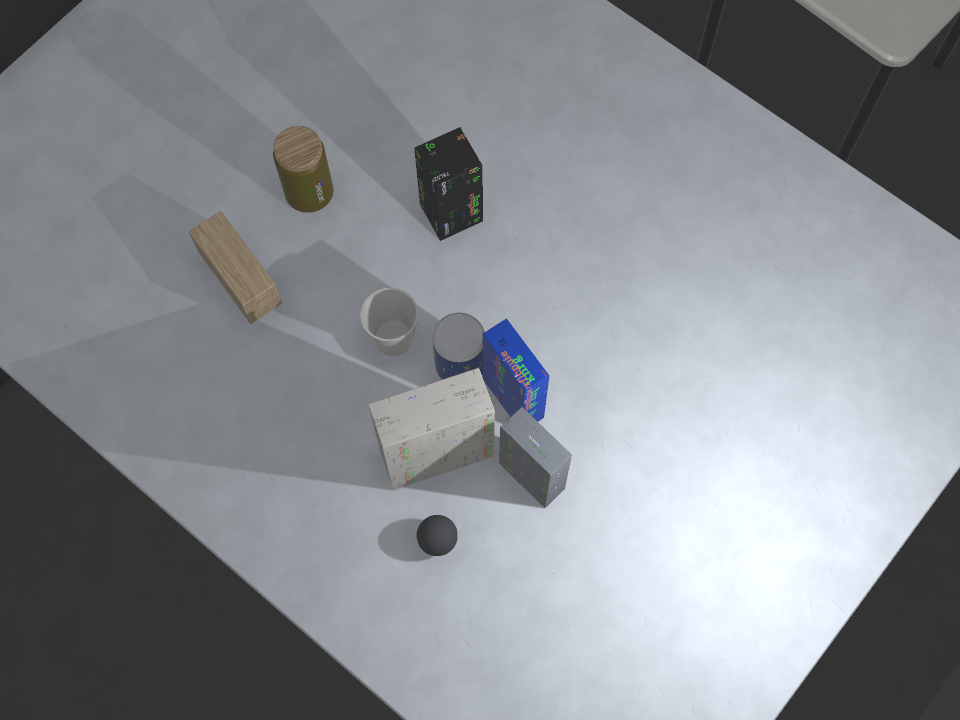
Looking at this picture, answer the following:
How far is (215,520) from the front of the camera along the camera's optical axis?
187.4cm

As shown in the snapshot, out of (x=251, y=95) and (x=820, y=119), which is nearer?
(x=251, y=95)

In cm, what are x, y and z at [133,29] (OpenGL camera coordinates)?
(-56.1, 53.5, -216.1)

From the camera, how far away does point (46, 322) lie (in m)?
1.981

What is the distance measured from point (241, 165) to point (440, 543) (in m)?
0.687

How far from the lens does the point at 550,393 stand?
1.938 metres

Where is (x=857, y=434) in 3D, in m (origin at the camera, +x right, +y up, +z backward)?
(0.541, -0.107, -1.914)

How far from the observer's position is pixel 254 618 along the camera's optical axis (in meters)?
2.572

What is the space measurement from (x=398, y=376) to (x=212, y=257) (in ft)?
1.050

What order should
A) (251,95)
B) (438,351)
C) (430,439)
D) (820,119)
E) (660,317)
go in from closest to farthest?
1. (430,439)
2. (438,351)
3. (660,317)
4. (251,95)
5. (820,119)

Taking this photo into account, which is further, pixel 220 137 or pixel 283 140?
pixel 220 137

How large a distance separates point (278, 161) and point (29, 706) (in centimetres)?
124.4

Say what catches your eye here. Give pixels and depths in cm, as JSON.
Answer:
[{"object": "ball", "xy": [437, 535], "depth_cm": 180.8}, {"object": "can", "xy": [457, 345], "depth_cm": 184.7}]

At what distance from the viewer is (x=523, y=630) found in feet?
5.964

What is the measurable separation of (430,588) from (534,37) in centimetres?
90.5

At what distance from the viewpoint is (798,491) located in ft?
6.184

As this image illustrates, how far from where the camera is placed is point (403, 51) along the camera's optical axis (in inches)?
84.40

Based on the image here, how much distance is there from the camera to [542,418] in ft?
6.306
